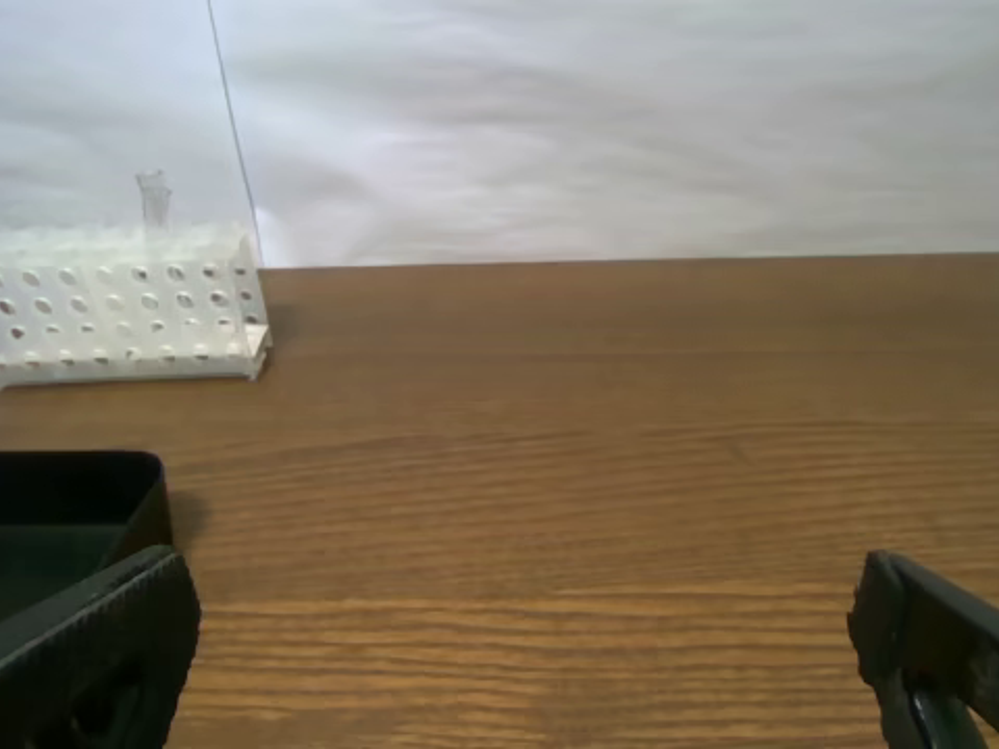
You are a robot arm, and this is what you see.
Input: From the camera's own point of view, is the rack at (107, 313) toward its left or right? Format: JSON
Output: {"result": "left"}
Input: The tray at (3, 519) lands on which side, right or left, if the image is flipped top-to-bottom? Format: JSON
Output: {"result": "left"}
